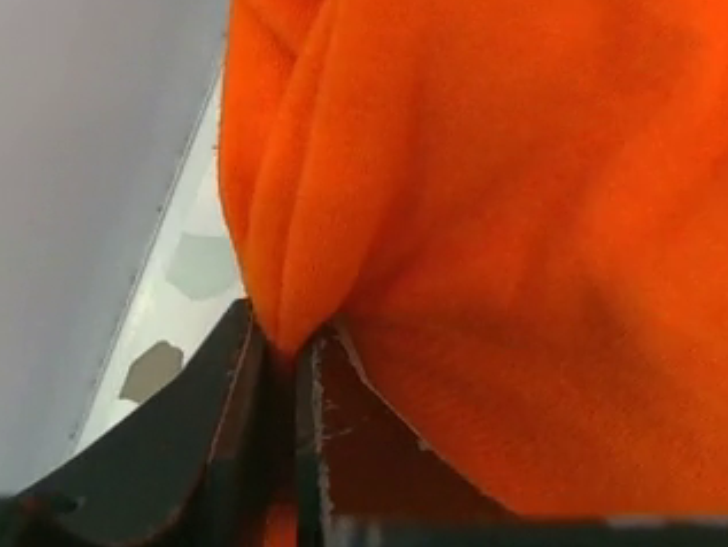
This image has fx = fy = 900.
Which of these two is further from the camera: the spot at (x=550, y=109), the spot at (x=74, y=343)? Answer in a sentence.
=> That's the spot at (x=74, y=343).
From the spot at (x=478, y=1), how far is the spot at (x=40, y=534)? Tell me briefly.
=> About 11.1 cm.
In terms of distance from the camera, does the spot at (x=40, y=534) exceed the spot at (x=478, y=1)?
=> No.
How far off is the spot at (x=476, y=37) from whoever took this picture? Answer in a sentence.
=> The depth is 13.0 cm.
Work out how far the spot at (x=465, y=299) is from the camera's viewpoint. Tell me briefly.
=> Depth: 14.0 cm.
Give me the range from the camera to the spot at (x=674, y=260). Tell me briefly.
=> Roughly 13.0 cm from the viewpoint.
